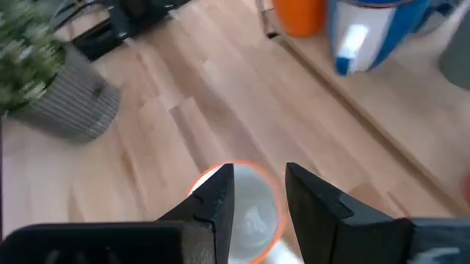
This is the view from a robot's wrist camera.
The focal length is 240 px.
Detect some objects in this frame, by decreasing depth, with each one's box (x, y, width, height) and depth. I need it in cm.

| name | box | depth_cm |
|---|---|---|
| potted green plant | [0, 0, 120, 141] | 29.1 |
| blue and white mug | [328, 0, 102, 76] | 21.0 |

